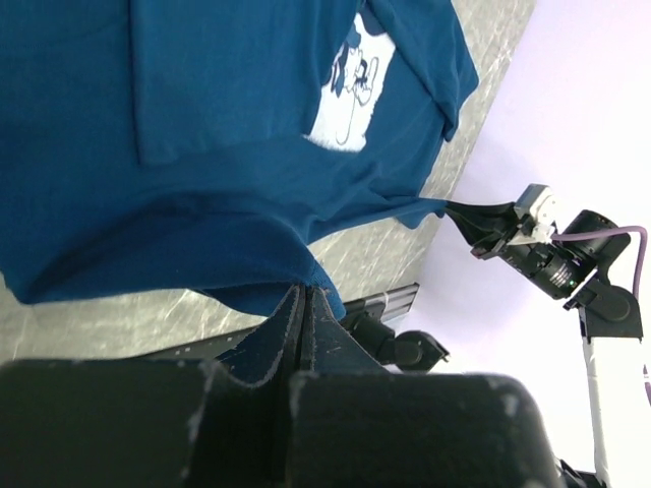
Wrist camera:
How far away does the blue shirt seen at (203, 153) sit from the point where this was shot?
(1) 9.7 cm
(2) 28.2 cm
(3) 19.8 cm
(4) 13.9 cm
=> 2
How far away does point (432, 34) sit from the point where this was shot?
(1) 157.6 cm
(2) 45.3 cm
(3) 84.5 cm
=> 2
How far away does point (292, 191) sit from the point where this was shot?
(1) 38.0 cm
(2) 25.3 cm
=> 1
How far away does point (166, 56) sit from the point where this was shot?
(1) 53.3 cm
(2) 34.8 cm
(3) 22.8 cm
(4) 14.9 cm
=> 3
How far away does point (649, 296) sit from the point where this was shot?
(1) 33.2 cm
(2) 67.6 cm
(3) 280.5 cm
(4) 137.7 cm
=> 2
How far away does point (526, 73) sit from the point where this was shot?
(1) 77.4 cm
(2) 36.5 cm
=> 1
